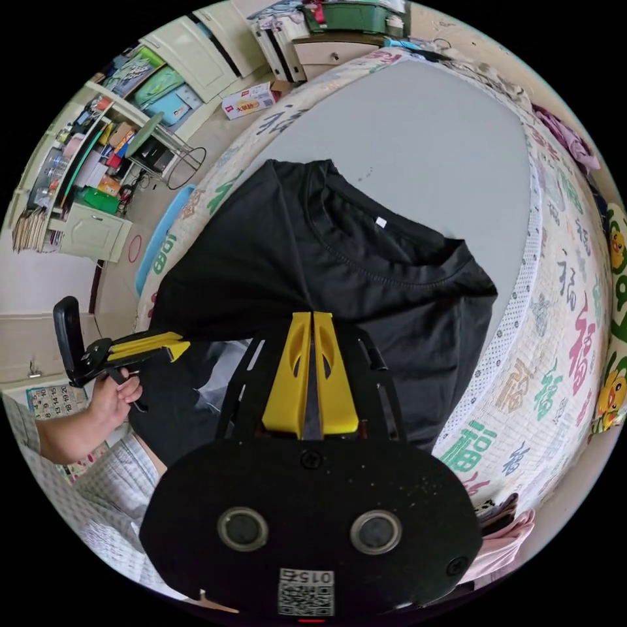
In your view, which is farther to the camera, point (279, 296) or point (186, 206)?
point (186, 206)

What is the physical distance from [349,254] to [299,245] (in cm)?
5.7

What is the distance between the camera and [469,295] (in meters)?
0.163

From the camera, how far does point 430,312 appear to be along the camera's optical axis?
17.5cm

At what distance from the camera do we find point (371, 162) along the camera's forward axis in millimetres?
186

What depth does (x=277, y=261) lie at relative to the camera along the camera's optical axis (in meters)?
0.203

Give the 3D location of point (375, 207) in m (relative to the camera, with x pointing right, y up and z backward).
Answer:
(0.071, 0.132, -0.186)

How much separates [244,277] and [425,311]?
21.0 centimetres

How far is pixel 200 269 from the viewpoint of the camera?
223 millimetres

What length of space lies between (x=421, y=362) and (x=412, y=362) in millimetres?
11

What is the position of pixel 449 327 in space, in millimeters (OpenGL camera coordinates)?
(145, -8, -168)

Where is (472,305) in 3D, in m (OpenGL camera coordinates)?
(0.175, 0.016, -0.160)

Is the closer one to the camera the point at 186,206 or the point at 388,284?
the point at 388,284

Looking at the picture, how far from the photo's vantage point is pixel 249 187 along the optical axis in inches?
8.22

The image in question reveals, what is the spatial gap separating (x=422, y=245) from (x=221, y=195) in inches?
12.77

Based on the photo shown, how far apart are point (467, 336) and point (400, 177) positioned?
0.211 metres

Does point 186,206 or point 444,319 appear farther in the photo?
point 186,206

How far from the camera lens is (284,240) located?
0.201 metres

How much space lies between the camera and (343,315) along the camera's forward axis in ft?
0.634

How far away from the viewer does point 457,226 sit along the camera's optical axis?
169 millimetres

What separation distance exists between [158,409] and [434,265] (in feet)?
1.609
